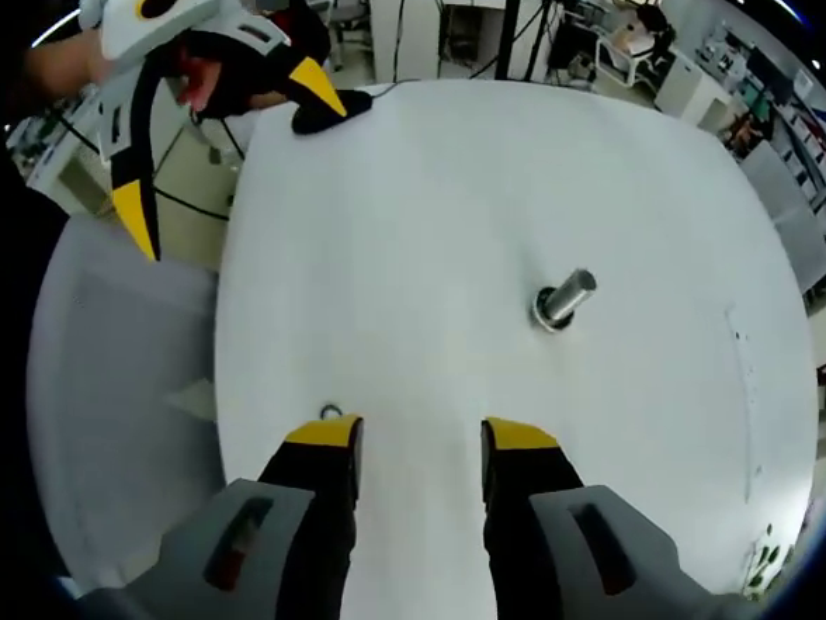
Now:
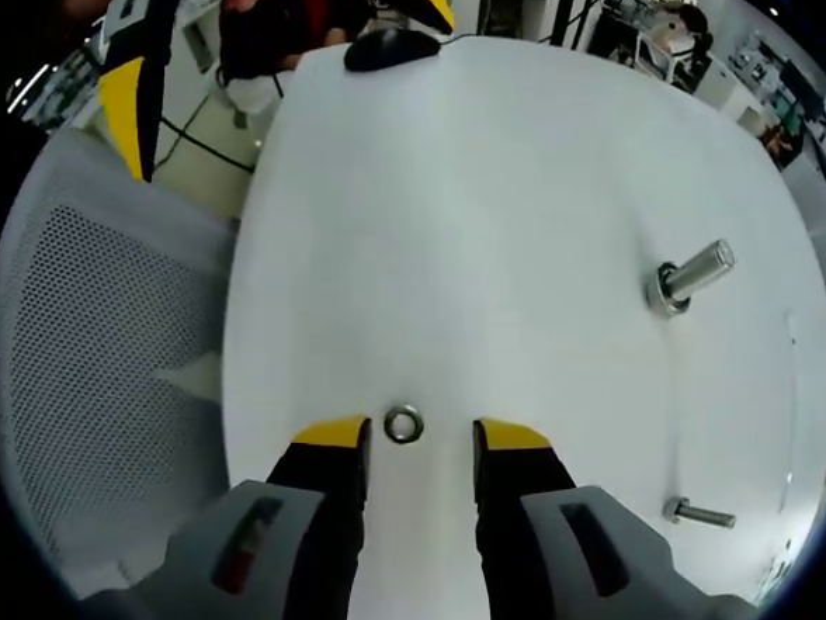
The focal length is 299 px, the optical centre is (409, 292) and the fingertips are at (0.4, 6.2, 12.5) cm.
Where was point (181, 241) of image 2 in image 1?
[175, 292]
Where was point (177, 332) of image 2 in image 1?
[174, 364]
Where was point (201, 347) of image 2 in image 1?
[195, 375]
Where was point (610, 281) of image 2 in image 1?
[493, 308]
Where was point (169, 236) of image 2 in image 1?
[165, 289]
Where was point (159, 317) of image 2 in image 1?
[159, 353]
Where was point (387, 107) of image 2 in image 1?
[330, 165]
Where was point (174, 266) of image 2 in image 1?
[169, 311]
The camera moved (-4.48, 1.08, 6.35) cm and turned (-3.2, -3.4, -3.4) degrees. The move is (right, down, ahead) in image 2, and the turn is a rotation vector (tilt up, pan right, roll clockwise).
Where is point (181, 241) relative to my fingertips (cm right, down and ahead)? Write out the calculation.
Same point in image 1: (175, 292)
Lens distortion: too large to triangulate
Depth by eye ≈ 15.5 cm
Right of the camera ≈ -15.3 cm
Down from the camera ≈ -3.5 cm
Offset = (right, down, depth) - fingertips = (-15.3, -3.5, 15.5) - (0.4, 6.2, 12.5) = (-15.7, -9.7, 3.0) cm
Would the fingertips close on that exact spot? no
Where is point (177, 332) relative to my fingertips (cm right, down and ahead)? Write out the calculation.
Same point in image 1: (174, 364)
Lens distortion: too large to triangulate
Depth by eye ≈ 14.3 cm
Right of the camera ≈ -14.4 cm
Down from the camera ≈ 2.5 cm
Offset = (right, down, depth) - fingertips = (-14.4, 2.5, 14.3) - (0.4, 6.2, 12.5) = (-14.8, -3.7, 1.8) cm
Would the fingertips close on that exact spot? no
